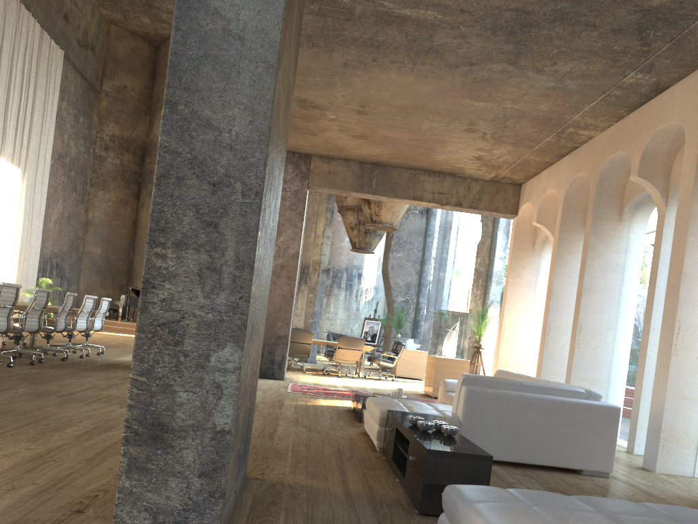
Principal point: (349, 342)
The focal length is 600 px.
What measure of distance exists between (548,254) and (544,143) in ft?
70.3

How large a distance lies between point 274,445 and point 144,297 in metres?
2.41

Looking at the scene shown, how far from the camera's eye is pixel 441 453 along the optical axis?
3.24 meters

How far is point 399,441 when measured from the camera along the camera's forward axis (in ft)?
14.1

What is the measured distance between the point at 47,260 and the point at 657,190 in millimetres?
19131

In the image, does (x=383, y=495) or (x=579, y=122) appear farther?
(x=579, y=122)

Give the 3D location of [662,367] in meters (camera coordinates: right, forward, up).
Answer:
(2.98, 5.70, -0.23)

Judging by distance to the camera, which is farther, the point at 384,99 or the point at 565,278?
the point at 565,278

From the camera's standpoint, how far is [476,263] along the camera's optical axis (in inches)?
586

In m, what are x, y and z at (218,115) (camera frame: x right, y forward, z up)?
(-0.53, 2.45, 0.93)

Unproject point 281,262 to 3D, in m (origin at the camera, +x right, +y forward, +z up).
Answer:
(-1.13, 10.11, 1.36)

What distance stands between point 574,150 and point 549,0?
373 centimetres

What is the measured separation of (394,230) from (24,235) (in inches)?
440

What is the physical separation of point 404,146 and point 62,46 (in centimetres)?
1573

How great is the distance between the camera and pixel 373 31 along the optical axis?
228 inches

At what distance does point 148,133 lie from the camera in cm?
2444

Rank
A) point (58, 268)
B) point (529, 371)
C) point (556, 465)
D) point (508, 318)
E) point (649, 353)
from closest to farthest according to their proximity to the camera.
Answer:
point (556, 465)
point (649, 353)
point (508, 318)
point (58, 268)
point (529, 371)

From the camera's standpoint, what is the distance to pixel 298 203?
33.2 ft

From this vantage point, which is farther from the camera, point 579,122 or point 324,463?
point 579,122

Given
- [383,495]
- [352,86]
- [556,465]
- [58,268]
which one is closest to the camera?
[383,495]

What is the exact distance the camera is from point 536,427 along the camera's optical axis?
499 centimetres

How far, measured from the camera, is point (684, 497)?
4654mm

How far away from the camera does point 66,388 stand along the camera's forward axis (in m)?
6.22
